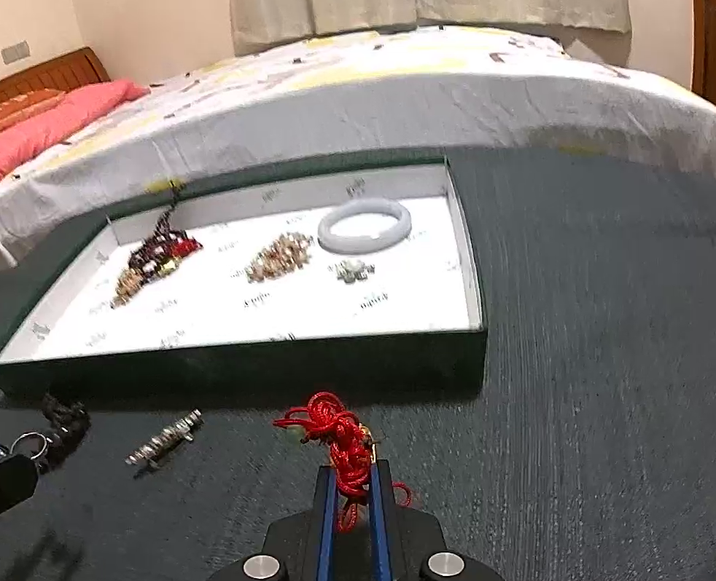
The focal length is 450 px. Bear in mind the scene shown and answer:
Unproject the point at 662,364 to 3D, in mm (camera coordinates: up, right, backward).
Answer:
(-31, 154, -186)

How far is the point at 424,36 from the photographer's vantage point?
4.227ft

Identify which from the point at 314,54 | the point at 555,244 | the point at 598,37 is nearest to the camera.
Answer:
the point at 555,244

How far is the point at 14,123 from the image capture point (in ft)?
3.591

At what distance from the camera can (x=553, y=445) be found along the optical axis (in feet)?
0.539

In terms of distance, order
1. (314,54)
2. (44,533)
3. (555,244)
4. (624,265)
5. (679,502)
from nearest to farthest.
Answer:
(679,502)
(44,533)
(624,265)
(555,244)
(314,54)

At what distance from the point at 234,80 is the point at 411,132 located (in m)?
0.624

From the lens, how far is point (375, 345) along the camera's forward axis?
18.5 cm

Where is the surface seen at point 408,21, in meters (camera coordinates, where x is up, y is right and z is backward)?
(1.108, 0.202, -1.575)

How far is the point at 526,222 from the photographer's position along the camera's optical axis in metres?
0.317

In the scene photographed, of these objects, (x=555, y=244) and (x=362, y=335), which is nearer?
(x=362, y=335)

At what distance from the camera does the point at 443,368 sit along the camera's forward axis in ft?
0.625

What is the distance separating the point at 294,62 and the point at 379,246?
92.3cm

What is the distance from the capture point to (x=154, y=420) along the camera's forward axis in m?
0.210

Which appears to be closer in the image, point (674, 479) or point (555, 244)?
point (674, 479)

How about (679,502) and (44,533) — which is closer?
(679,502)

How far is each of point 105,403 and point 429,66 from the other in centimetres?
55.4

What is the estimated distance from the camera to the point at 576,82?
18.03 inches

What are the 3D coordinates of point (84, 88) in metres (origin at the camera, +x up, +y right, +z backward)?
(0.835, -1.028, -1.371)

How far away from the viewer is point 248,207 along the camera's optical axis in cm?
37.9

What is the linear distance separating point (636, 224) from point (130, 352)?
0.355m

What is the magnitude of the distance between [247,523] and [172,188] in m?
0.556

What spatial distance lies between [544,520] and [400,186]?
27.7 centimetres
